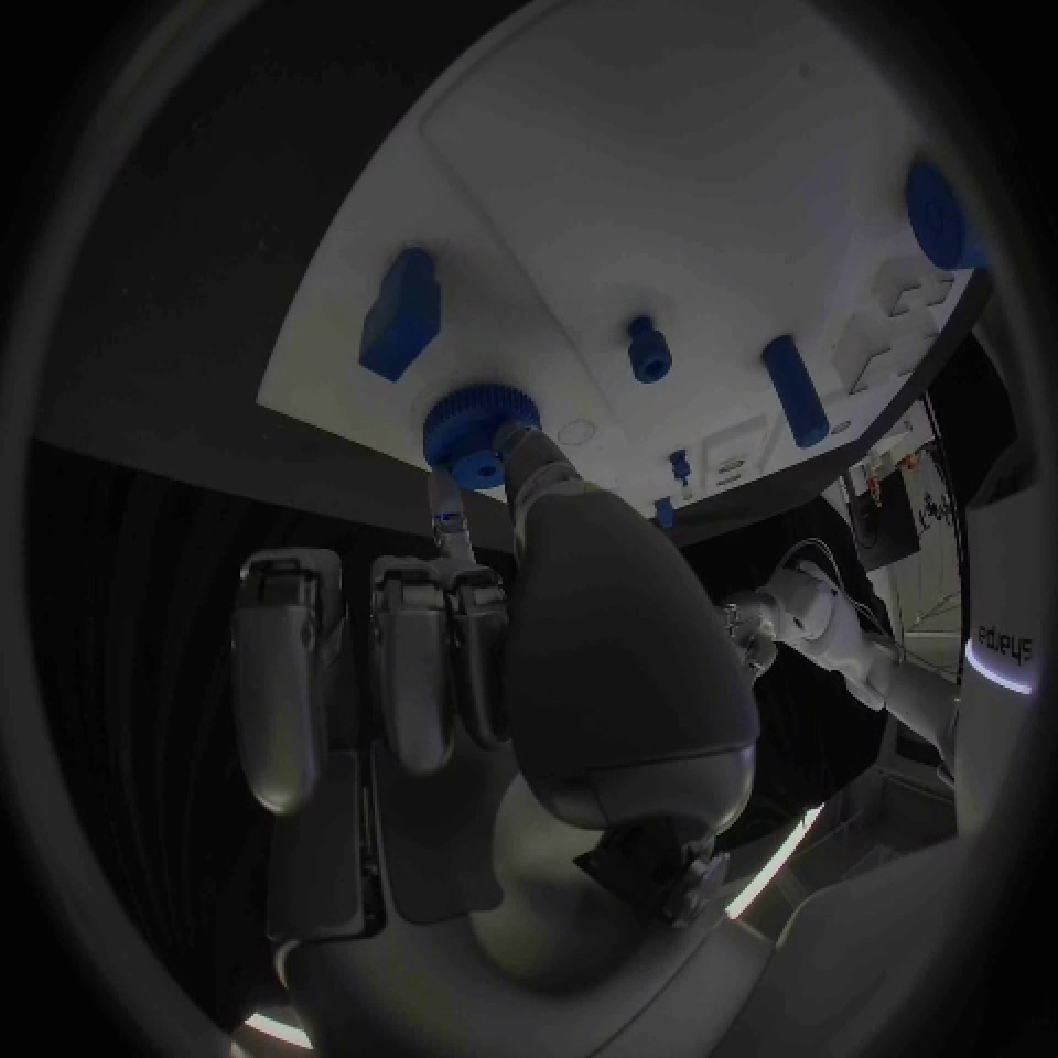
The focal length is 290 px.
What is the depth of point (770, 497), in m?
0.399
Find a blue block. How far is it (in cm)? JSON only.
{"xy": [402, 320], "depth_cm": 5.9}
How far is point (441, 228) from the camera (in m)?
0.062
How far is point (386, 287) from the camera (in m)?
0.065
